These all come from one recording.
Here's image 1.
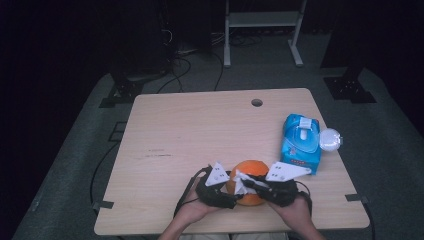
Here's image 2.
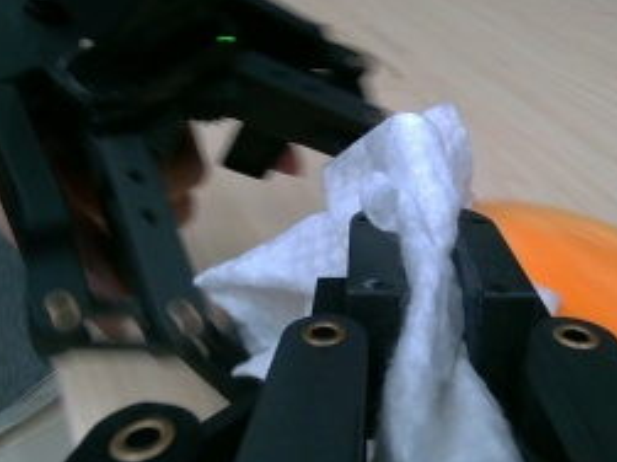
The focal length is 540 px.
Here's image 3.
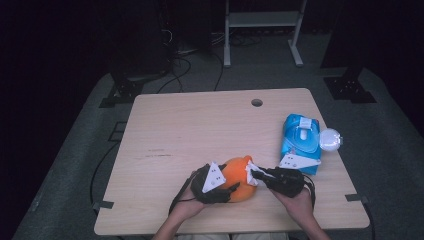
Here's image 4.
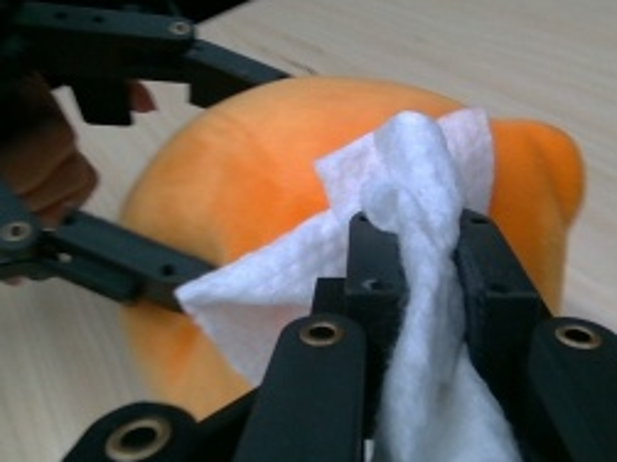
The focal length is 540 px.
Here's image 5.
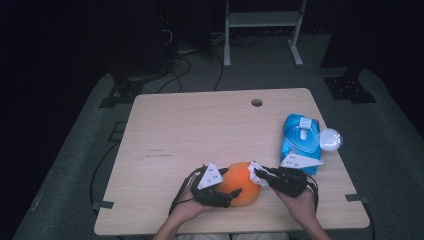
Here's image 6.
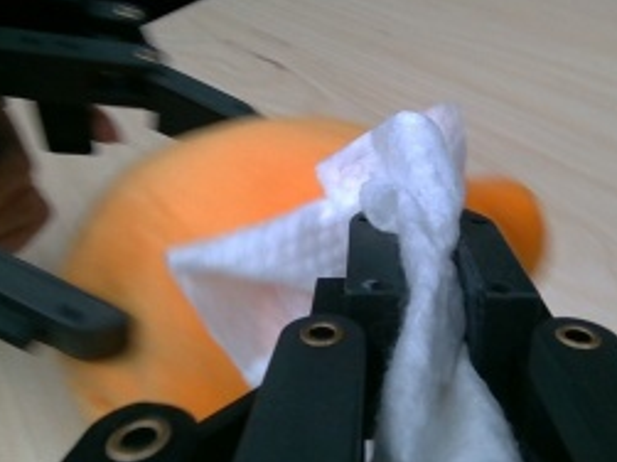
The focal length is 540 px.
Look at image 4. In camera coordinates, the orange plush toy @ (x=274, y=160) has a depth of twelve centimetres.
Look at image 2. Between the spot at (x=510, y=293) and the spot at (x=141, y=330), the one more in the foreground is the spot at (x=510, y=293).
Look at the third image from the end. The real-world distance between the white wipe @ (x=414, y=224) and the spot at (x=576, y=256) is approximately sixteen centimetres.
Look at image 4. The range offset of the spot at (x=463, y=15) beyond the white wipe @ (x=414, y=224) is thirty-two centimetres.
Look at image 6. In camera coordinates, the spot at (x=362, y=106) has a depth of thirty-four centimetres.
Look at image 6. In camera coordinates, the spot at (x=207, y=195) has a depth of twelve centimetres.
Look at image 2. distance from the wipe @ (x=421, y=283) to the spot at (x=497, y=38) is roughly forty-one centimetres
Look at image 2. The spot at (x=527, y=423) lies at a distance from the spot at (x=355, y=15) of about forty-six centimetres.
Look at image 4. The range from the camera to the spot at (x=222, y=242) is twelve centimetres.
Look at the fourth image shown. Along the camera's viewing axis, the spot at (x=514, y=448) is seven centimetres out.
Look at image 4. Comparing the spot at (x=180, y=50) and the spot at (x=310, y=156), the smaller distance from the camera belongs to the spot at (x=310, y=156).
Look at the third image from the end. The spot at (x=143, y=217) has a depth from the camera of fourteen centimetres.
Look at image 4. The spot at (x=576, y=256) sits twenty-two centimetres from the camera.
